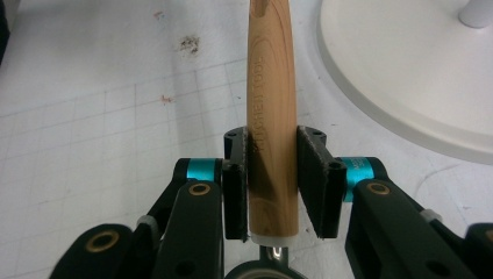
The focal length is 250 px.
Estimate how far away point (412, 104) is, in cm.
15.3
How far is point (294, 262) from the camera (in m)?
0.131
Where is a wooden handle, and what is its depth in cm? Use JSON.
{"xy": [271, 101], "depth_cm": 8.7}
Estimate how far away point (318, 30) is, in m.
0.196
